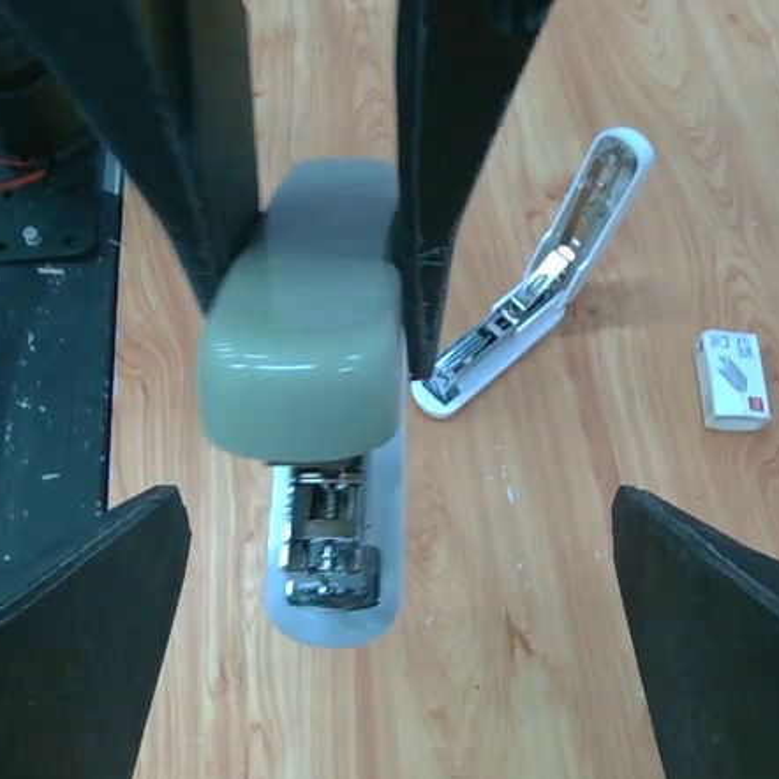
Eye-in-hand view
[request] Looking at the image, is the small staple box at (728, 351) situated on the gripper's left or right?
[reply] Right.
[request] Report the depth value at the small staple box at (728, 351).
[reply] 418 millimeters.
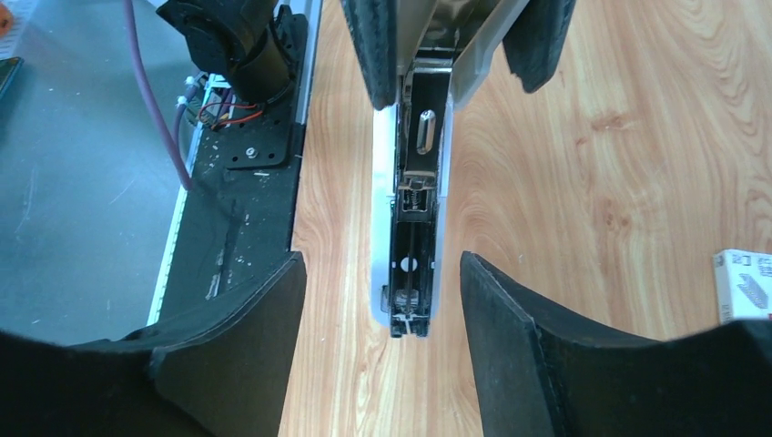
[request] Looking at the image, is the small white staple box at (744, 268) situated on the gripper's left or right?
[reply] Right.
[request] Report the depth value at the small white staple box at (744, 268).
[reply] 262 millimeters.
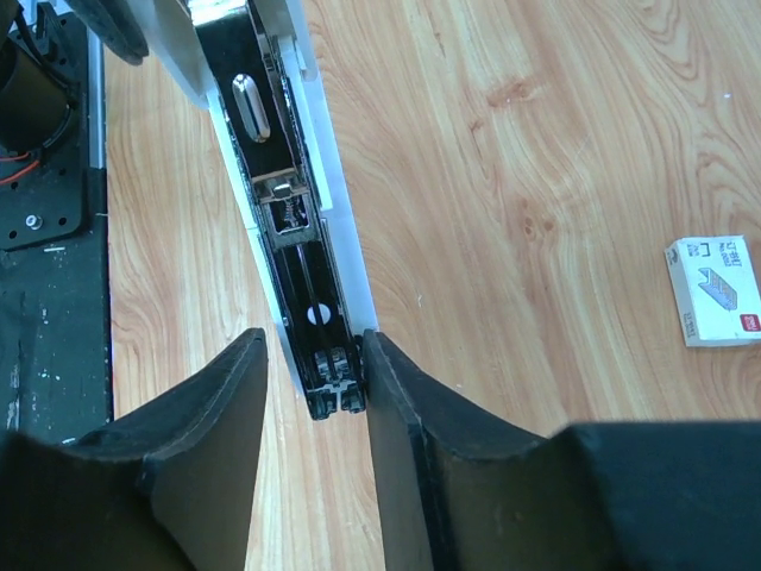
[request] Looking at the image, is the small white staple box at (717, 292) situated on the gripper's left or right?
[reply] Right.
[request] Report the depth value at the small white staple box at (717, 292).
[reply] 249 millimeters.
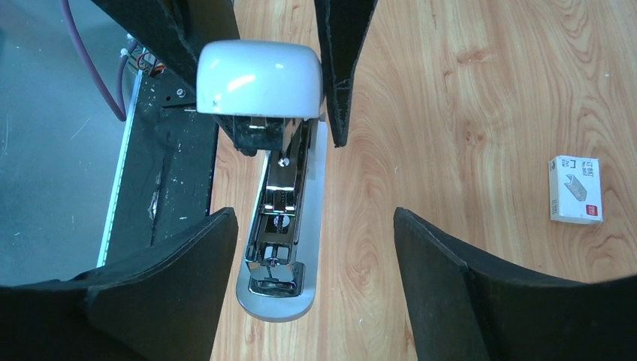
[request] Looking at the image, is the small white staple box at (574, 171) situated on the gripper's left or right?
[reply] Right.
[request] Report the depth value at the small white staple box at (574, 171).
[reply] 266 millimeters.
